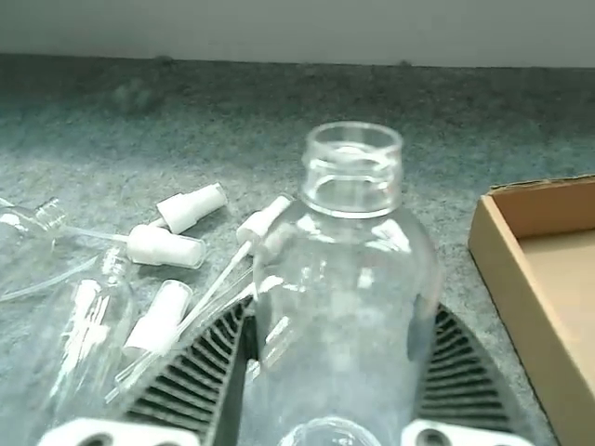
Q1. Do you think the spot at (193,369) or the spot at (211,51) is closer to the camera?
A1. the spot at (193,369)

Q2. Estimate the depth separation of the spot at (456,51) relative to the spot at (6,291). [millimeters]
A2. about 131mm

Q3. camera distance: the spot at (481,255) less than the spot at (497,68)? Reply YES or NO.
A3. YES

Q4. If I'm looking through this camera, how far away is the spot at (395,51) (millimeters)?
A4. about 396mm

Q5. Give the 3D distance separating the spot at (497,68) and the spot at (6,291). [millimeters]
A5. about 420mm

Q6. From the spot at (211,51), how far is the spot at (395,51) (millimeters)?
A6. about 185mm

